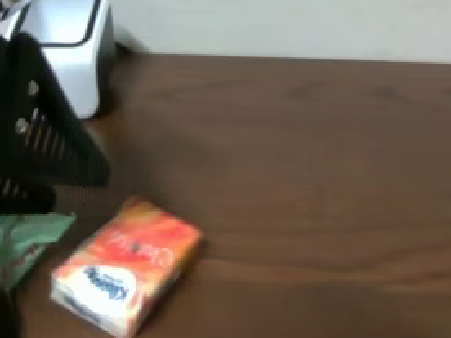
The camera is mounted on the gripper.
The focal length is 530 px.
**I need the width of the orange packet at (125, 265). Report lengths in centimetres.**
Probably around 7.7 cm.

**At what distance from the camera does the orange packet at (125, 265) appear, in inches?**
11.5 in, roughly.

